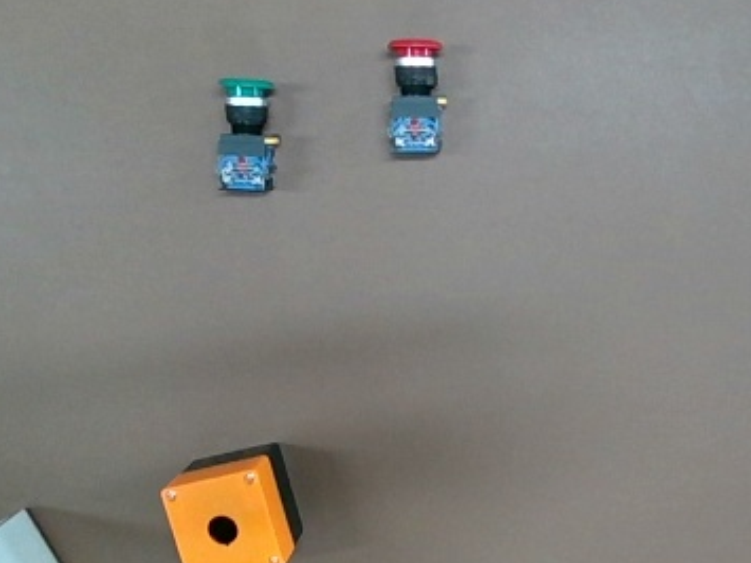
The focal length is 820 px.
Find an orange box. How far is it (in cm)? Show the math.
Location: (233, 515)
Endpoints: (174, 534), (294, 499)
Size in the image = √((294 − 174)² + (534 − 499)²) = 125 px
Physical size ≈ 8.8 cm
Distance = focal length × physical size / size in the image = 820 × 8.8 / 125 = 57.7 cm
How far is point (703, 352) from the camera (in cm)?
62.3
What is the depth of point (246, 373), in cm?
62.9
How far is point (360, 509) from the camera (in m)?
0.65
